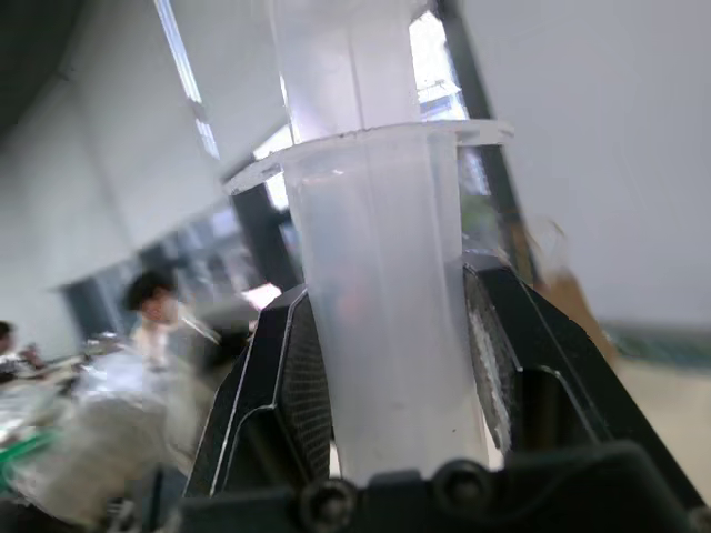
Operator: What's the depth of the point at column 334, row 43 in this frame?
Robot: Approximately 7.9 centimeters
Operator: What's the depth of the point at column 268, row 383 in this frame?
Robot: Approximately 6.5 centimeters
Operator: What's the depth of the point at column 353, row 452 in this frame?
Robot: Approximately 9.5 centimeters
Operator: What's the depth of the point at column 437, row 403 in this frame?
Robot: Approximately 8.8 centimeters
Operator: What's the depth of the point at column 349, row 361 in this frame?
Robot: Approximately 8.7 centimeters
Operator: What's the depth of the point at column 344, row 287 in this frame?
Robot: Approximately 8.3 centimeters
